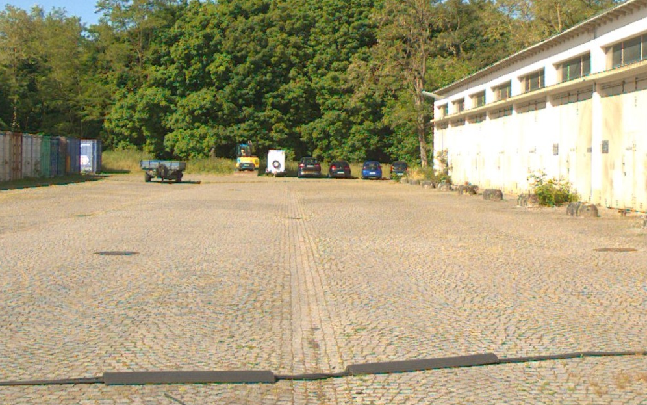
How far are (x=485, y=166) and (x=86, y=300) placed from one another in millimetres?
41599

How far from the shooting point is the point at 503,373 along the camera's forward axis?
7.77 meters

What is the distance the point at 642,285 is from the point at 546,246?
17.7ft

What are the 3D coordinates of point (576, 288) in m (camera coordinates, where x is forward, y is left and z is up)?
(12.27, -2.95, -0.95)

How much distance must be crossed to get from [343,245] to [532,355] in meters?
10.7

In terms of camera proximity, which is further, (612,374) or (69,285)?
(69,285)

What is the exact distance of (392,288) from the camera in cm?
1262

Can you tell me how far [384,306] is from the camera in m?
11.1

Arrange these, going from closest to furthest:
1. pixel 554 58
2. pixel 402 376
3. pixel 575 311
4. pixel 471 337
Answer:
pixel 402 376
pixel 471 337
pixel 575 311
pixel 554 58

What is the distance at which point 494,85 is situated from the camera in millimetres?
49621

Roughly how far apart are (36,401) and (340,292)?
6.03 meters

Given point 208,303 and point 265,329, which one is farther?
point 208,303

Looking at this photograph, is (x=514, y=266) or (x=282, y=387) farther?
(x=514, y=266)

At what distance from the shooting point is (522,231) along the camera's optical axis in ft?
72.8

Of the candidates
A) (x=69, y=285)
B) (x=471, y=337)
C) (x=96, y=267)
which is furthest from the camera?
(x=96, y=267)

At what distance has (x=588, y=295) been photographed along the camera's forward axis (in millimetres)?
11545

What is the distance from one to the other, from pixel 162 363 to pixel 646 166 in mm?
23537

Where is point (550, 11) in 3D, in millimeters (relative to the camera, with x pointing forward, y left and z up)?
(74491, -16213, 13005)

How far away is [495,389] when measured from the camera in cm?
716

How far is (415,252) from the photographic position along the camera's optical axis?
1744 cm

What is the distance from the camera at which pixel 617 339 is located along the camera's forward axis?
8843 mm

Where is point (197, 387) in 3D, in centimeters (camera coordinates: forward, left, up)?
(723, 86, -120)

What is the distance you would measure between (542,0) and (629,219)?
51721 millimetres
